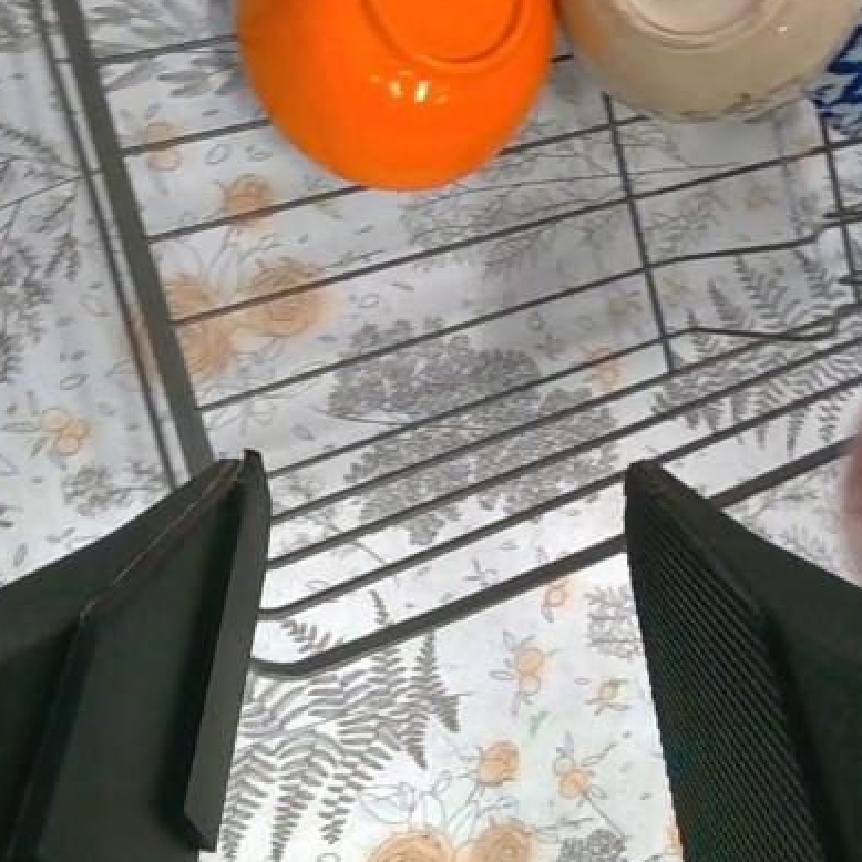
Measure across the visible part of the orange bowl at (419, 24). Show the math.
Actual size ≈ 10.5 cm
Edge pixels: (238, 24), (552, 24)
Apparent size = 552 - 238 = 314 px
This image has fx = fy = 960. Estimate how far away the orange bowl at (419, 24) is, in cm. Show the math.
Distance from the camera = focal length × actual size / apparent size = 960 × 10.5 / 314 = 32.1 cm
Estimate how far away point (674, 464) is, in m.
0.429
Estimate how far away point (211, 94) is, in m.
0.350
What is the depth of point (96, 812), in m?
0.079
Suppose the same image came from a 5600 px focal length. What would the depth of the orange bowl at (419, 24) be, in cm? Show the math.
Distance from the camera = focal length × actual size / apparent size = 5600 × 10.5 / 314 = 187.3 cm
